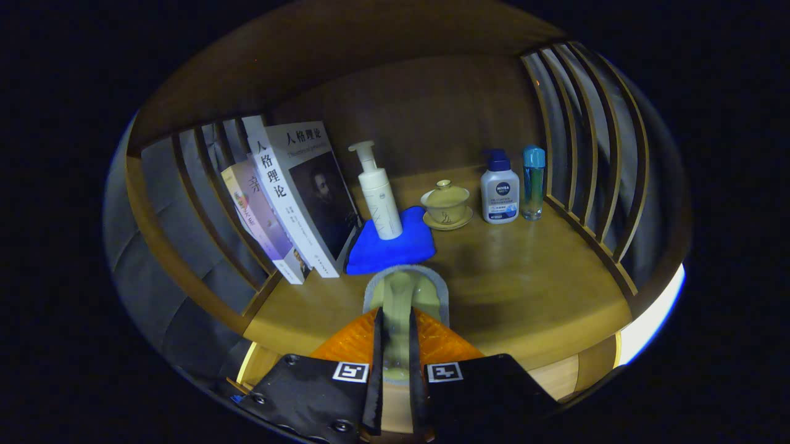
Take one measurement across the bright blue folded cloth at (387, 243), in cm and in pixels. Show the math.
Actual size ~ 13.5 cm
Opposite edges: (348, 256), (429, 230)
Size in pixels = sqrt((429 - 348)**2 + (256 - 230)**2) = 85 px
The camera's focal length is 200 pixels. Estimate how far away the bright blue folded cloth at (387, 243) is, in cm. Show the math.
Depth = focal length * actual size / size in pixels = 200 * 13.5 / 85 = 31.8 cm
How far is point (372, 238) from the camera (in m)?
0.34
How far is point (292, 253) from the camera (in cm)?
29.4
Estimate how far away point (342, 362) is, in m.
0.07
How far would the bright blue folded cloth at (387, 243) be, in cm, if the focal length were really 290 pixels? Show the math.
Depth = focal length * actual size / size in pixels = 290 * 13.5 / 85 = 46.1 cm
